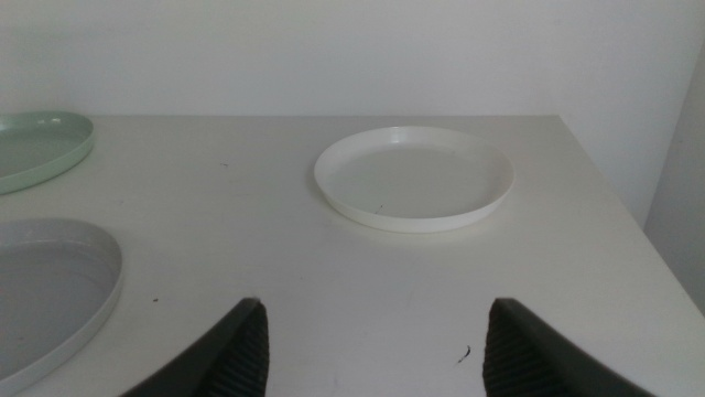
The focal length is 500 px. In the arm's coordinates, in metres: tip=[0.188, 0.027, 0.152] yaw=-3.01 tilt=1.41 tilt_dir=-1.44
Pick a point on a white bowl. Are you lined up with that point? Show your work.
White bowl: at (415, 175)
Going straight down, the gripper lands: below the picture
Error right in the picture ≈ 0.051 m
Error up in the picture ≈ 0.351 m
Picture right, in the arm's axes = (cos(yaw), sin(yaw)) = (cos(-3.01), sin(-3.01)) = (-0.991, -0.131)
Picture up, in the arm's axes = (-sin(yaw), cos(yaw)) = (0.131, -0.991)
Move = error right · picture right + error up · picture up = 0.051 · (-0.991, -0.131) + 0.351 · (0.131, -0.991) = (-0.005, -0.355) m
New position = tip + move = (0.188, 0.027) + (-0.005, -0.355) = (0.183, -0.328) m
Distance to move = √((-0.005)² + (-0.355)²) = 0.355 m
Lined up (within 0.02 m)? 0.355 ≥ 0.02, so no
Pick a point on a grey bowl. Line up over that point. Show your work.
Grey bowl: at (45, 292)
Going straight down, the gripper lands: below the picture
Error right in the picture ≈ -0.230 m
Error up in the picture ≈ 0.190 m
Picture right, in the arm's axes = (cos(yaw), sin(yaw)) = (cos(-3.01), sin(-3.01)) = (-0.991, -0.131)
Picture up, in the arm's axes = (-sin(yaw), cos(yaw)) = (0.131, -0.991)
Move = error right · picture right + error up · picture up = -0.230 · (-0.991, -0.131) + 0.190 · (0.131, -0.991) = (0.253, -0.158) m
New position = tip + move = (0.188, 0.027) + (0.253, -0.158) = (0.441, -0.131) m
Distance to move = √(0.253² + (-0.158)²) = 0.298 m
Already lined up (within 0.02 m)? 0.298 ≥ 0.02, so no
